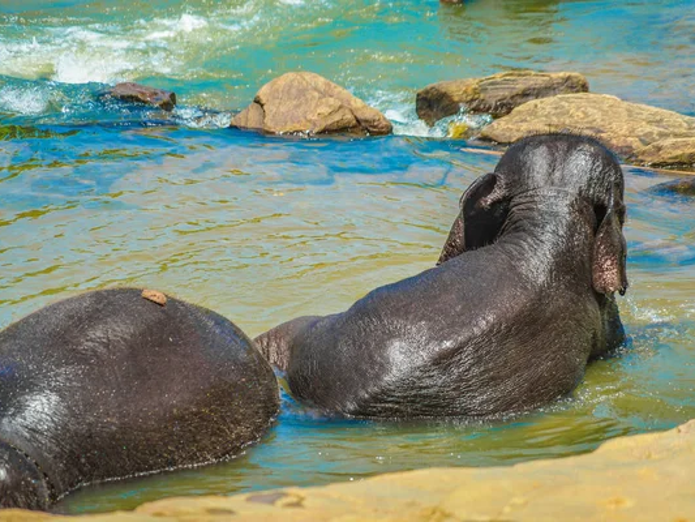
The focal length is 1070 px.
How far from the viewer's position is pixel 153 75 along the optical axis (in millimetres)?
22005

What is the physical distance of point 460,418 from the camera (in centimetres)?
590

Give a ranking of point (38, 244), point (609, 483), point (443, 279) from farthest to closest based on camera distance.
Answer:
point (38, 244) → point (443, 279) → point (609, 483)

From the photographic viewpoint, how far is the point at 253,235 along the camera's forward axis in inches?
410

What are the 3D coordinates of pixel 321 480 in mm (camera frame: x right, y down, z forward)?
(-113, 955, 4671)

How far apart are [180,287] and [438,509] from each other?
568 centimetres

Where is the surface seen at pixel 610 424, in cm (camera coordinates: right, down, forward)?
(138, 85, 562)

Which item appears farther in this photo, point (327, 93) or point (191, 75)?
point (191, 75)

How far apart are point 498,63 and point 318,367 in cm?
1578

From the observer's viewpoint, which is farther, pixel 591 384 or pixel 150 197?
pixel 150 197

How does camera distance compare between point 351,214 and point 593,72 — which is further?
point 593,72

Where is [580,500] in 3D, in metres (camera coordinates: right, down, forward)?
(0.75, 0.77, 3.46)

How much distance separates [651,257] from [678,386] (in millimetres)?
3447

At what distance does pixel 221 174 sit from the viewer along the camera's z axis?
12881 millimetres

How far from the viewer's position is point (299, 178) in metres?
12.7

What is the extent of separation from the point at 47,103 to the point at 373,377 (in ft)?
42.7

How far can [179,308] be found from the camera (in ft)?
17.2

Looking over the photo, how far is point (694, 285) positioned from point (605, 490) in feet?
17.3

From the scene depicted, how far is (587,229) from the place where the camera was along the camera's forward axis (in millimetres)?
6878

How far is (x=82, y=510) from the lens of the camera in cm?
424

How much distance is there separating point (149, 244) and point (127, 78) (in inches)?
505

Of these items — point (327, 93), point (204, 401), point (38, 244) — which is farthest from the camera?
point (327, 93)

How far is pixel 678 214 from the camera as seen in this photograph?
11.0 m
